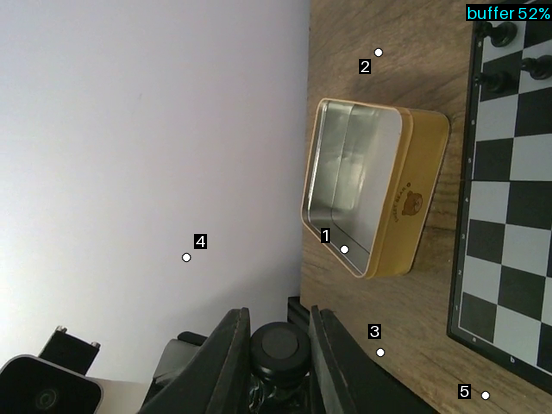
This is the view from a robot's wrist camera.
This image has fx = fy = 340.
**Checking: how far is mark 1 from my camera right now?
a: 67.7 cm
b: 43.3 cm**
b

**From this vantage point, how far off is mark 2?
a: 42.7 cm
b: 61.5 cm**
a

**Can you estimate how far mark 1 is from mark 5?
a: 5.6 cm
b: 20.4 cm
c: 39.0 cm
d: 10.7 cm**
b

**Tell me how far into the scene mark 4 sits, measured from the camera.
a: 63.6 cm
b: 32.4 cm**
a

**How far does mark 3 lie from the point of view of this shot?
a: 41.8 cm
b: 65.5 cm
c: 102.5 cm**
a

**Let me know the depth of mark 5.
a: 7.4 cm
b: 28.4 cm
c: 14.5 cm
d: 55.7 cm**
b

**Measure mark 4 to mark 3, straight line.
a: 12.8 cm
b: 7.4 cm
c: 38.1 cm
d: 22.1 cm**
c

